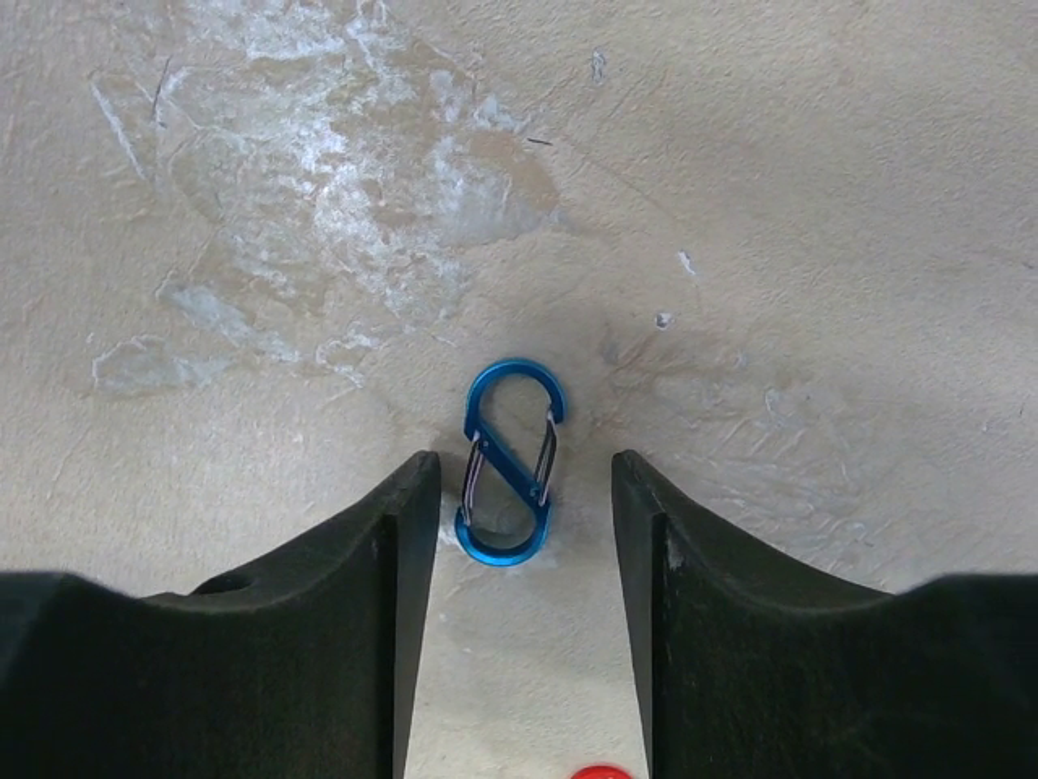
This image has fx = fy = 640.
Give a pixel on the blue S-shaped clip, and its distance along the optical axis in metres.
(506, 460), 0.15 meters
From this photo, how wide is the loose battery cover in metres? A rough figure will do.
Can't see any loose battery cover.
